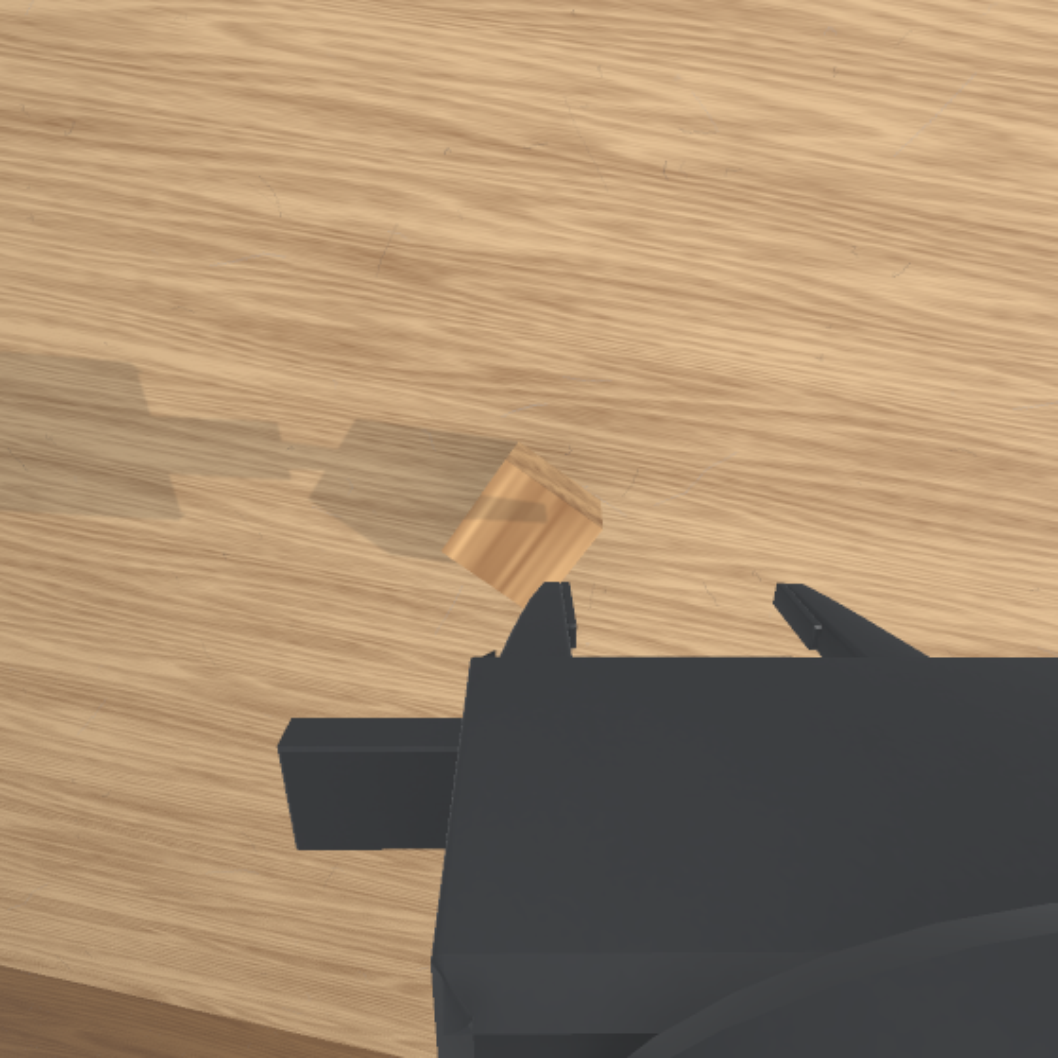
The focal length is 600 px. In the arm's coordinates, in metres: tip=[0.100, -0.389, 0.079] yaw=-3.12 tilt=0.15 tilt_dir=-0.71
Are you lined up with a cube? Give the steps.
Cube: at (526, 528)
Where the gripper would land: (642, 508)
Error right in the image ≈ -0.035 m
Error up in the image ≈ 0.001 m
Image right, in the arm's axes = (cos(yaw), sin(yaw)) = (cos(-3.12), sin(-3.12)) = (-1.000, -0.022)
Image up, in the arm's axes = (-sin(yaw), cos(yaw)) = (0.022, -1.000)
Move = error right × image right + error up × image up = -0.035 × (-1.000, -0.022) + 0.001 × (0.022, -1.000) = (0.035, 0.000) m
Target = tip + move = (0.100, -0.389) + (0.035, 0.000) = (0.135, -0.389) m
Distance to move = √(0.035² + 0.000²) = 0.035 m
Lined up (within 0.02 m)? 0.035 ≥ 0.02, so no
